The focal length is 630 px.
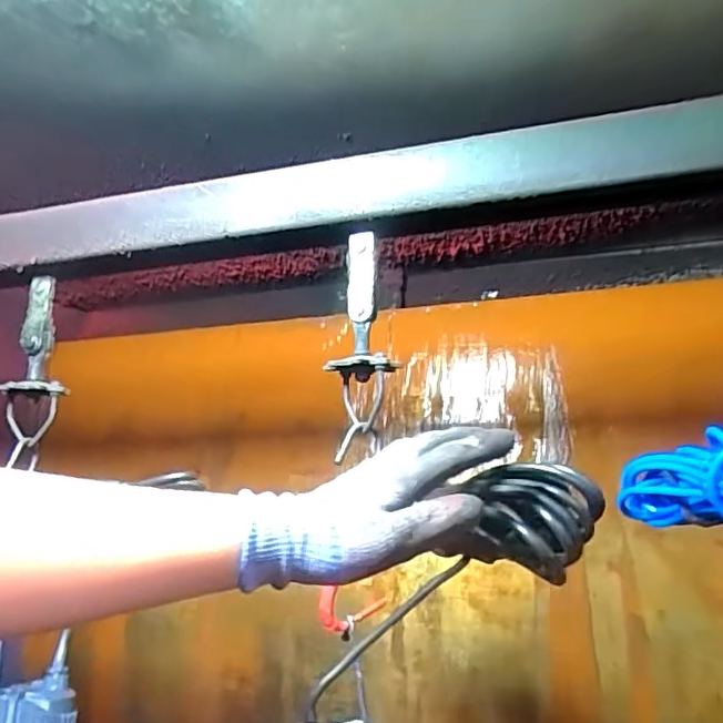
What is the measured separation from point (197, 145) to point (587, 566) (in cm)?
102.8

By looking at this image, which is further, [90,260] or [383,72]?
[383,72]

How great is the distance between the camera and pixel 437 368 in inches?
55.26

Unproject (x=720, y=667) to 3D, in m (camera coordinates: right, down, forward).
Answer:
(0.640, 0.545, 1.130)

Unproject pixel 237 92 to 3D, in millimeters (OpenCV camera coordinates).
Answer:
(-179, -390, 918)

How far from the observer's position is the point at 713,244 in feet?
4.639

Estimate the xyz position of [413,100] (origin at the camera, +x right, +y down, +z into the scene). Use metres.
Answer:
(0.079, -0.398, 0.965)

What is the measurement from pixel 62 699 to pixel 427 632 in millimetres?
781

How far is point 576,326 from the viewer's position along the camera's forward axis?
1.323 m

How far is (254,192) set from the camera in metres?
0.687

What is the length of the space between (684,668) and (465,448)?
1.003 m

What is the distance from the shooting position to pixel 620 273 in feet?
4.925

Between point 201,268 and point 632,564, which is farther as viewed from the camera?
point 201,268

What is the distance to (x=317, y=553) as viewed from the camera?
0.394 metres

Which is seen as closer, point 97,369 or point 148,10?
point 148,10

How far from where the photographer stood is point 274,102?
0.924 m

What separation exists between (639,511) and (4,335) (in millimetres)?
1569

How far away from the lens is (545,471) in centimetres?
48.3

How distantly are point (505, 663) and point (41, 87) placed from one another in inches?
49.90

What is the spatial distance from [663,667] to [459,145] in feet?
3.423

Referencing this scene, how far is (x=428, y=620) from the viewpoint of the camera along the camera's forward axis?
4.214 ft

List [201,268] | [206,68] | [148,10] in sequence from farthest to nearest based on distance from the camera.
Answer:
[201,268], [206,68], [148,10]

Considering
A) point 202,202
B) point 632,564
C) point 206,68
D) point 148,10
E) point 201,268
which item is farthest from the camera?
point 201,268
